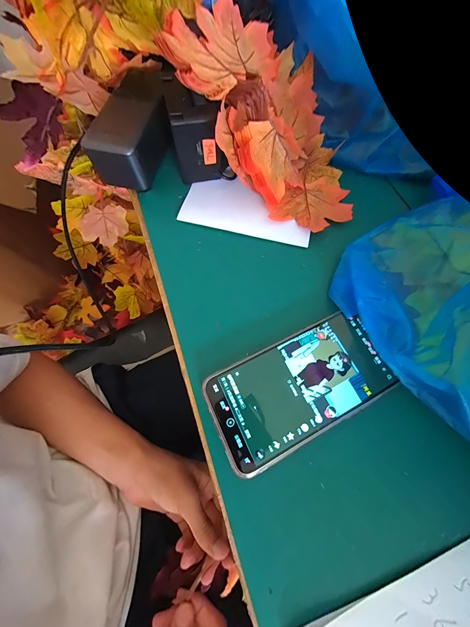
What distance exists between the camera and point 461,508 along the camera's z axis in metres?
0.188

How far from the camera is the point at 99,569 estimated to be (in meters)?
0.268

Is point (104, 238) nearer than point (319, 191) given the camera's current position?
No

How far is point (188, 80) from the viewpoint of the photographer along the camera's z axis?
0.203 meters

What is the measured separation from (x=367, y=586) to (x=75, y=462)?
304 mm

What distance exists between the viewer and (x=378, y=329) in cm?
20.3

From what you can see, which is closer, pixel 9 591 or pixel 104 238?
pixel 9 591

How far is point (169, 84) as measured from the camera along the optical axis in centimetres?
23.8

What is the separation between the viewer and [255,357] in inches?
8.49

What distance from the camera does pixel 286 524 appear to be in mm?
187

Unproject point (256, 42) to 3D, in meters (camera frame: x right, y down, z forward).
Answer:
(0.026, -0.308, 0.267)

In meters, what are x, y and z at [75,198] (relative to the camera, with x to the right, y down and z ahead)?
(-0.276, -0.203, 0.448)

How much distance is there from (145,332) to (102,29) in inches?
17.16

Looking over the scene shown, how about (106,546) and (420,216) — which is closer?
(420,216)

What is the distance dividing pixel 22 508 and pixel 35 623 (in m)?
0.082

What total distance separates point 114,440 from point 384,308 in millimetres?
316

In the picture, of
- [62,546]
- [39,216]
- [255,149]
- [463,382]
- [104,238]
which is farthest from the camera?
[39,216]

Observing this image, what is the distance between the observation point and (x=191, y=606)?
26.1 cm

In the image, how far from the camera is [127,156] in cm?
23.6

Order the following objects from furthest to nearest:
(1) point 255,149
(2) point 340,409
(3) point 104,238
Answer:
(3) point 104,238 > (1) point 255,149 > (2) point 340,409

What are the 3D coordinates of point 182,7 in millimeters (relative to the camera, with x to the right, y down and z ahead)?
(-53, -315, 245)

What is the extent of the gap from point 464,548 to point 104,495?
0.328 metres

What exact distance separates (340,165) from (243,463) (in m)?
0.328
